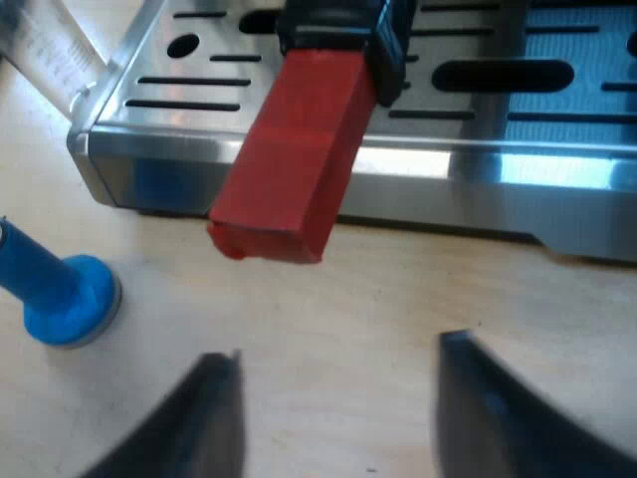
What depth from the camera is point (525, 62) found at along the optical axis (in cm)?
25.4

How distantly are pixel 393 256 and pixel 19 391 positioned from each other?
0.202 meters

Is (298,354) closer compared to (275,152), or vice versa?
(275,152)

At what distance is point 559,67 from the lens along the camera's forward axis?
24.8 centimetres

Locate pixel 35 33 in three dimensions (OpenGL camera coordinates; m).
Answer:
(-0.164, 0.122, -0.343)

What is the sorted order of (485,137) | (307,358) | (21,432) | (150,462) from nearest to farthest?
1. (150,462)
2. (485,137)
3. (307,358)
4. (21,432)

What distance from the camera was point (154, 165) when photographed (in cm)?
29.8

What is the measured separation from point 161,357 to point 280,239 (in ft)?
0.656

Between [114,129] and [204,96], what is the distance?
49 mm

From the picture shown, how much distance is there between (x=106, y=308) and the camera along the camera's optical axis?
1.020ft

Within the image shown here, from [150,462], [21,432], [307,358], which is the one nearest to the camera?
[150,462]

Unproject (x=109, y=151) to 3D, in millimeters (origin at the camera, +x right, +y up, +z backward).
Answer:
(-108, 49, -304)

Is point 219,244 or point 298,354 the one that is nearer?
point 219,244

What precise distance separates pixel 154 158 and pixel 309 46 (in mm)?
177

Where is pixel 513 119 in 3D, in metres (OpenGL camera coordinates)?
(0.073, 0.051, -0.239)

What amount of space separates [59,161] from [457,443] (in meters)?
0.355

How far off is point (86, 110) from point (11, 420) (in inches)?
6.39

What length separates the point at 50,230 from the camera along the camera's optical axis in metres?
0.365

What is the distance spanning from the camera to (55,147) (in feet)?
1.319

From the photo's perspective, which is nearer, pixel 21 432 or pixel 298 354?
pixel 298 354

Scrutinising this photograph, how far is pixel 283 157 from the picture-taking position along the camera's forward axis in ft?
0.412

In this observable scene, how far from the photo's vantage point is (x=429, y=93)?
10.19 inches

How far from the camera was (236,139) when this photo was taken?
11.00 inches
